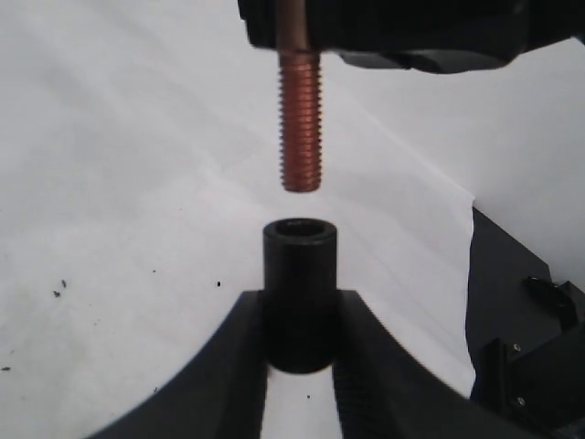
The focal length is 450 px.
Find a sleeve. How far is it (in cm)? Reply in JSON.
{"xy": [301, 293], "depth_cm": 10.4}
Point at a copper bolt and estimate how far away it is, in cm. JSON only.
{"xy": [301, 128], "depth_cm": 10.1}
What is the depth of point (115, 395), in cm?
25.0
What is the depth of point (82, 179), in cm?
33.6
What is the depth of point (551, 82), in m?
0.593
